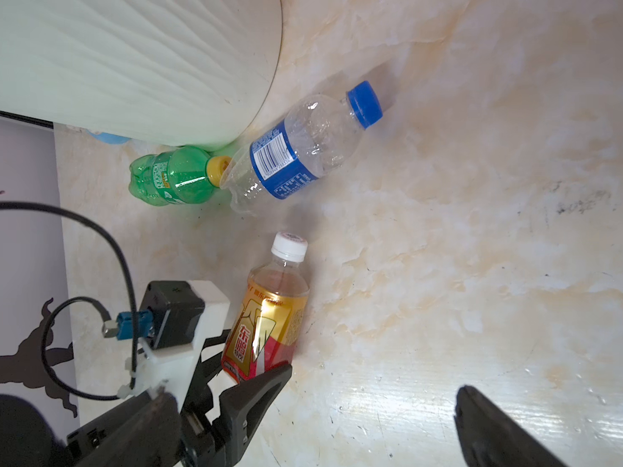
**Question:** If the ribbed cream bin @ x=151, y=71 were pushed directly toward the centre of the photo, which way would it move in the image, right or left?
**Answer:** right

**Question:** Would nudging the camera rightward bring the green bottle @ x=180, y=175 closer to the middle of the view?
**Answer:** no

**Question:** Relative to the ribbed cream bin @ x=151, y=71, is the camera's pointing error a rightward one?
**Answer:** yes

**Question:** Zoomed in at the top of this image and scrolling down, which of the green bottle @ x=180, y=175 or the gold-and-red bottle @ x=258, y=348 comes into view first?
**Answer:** the green bottle

